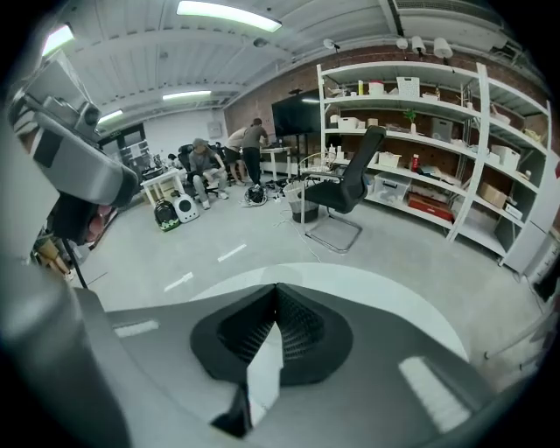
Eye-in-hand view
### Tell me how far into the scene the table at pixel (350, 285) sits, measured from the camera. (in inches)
9.0

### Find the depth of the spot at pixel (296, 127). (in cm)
231.1

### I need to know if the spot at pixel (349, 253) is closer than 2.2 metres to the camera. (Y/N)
Y

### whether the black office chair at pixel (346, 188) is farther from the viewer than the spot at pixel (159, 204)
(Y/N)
N

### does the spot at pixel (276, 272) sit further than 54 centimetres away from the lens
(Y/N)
N

